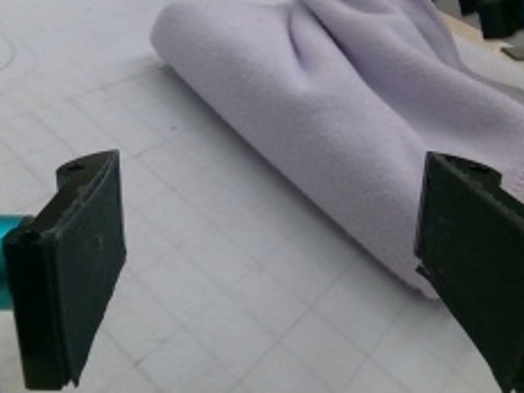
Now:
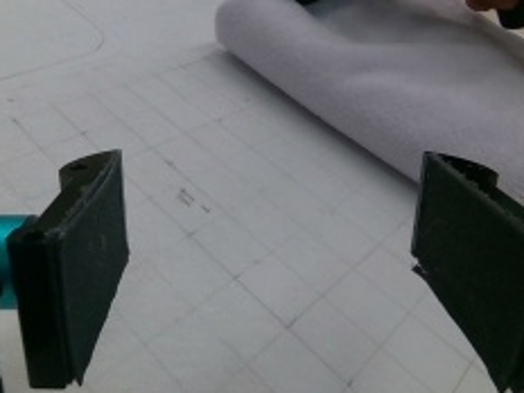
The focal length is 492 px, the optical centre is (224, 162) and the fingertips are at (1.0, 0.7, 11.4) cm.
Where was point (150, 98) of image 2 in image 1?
[60, 128]
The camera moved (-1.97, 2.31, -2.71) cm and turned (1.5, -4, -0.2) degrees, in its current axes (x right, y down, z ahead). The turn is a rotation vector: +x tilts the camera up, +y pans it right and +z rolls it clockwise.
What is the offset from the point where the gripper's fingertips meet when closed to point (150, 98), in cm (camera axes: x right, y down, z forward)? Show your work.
In image 1: (60, 128)
Lens distortion: small
With the camera's turn undone = (60, 128) rotated by (-1.5, 4, 0.2) degrees = (98, 141)
Disparity in x = 98 - 150 = -52 px
Pixels from centre = 98 - 224 = -126 px
Depth = (focal length * move right - pixels from centre * move ahead) / disparity = (492 * (-1.97) - (-126) * (-2.71)) / (-52) = (-969.24 - 341.46) / (-52) = -1310.7 / (-52) = 25.2 cm
Right of the camera = (x - centre x) * depth / focal length = (150 - 224) * 25.2 / 492 = -3.8 cm
Down from the camera = (y - centre y) * depth / focal length = (98 - 162) * 25.2 / 492 = -3.3 cm
Offset = (right, down, depth) - fingertips = (-3.8, -3.3, 25.2) - (1.0, 0.7, 11.4) = (-4.8, -4.0, 13.8) cm
Between the fingers? no
